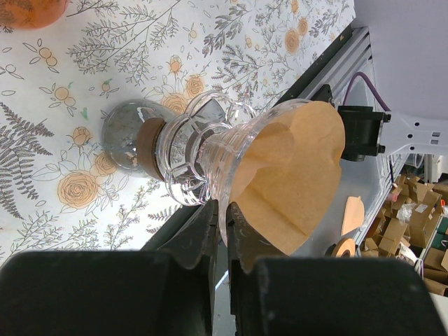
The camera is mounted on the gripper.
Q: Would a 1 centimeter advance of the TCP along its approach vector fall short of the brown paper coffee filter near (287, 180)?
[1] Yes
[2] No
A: 1
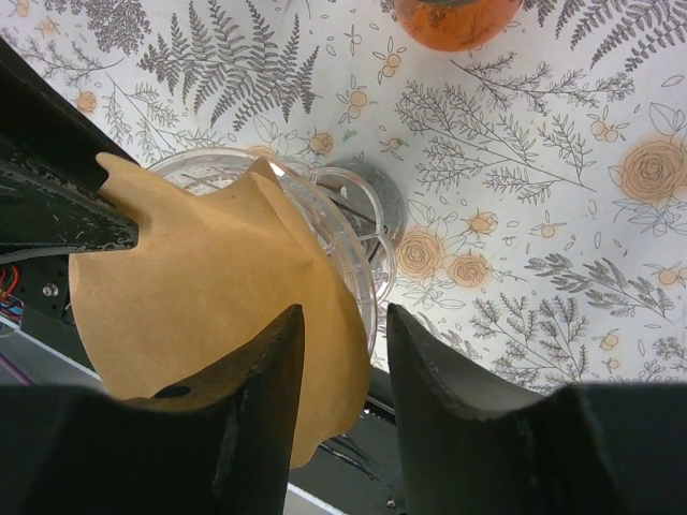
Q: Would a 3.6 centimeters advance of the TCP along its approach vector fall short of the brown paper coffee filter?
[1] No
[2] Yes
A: 1
